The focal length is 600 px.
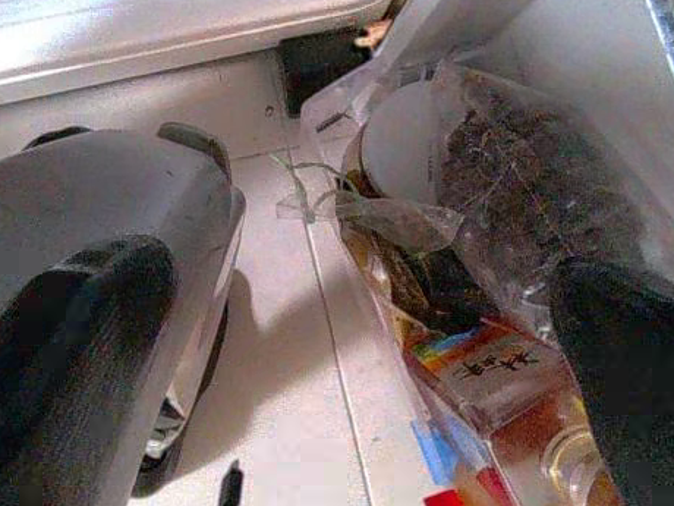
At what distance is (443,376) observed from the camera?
0.279 metres

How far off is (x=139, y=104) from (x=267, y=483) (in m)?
0.349

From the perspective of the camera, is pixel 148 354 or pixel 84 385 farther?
pixel 148 354

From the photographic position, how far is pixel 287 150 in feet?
1.654

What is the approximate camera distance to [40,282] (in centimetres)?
7.6

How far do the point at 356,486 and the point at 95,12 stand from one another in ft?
1.523

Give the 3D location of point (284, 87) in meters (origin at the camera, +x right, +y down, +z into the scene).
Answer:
(-0.044, -0.139, 0.487)

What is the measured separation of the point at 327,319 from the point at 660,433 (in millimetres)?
475

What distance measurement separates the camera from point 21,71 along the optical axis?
1.493 feet

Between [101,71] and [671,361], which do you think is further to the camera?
[101,71]

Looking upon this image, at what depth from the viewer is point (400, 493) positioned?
0.553m

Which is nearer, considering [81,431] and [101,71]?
[81,431]

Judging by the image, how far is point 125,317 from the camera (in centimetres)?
8.2

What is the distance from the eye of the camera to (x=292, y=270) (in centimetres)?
54.1

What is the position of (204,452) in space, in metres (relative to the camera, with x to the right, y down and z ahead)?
(-0.118, 0.177, 0.533)

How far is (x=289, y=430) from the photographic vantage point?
1.782ft

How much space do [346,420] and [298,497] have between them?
81 mm

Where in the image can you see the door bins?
(484,301)
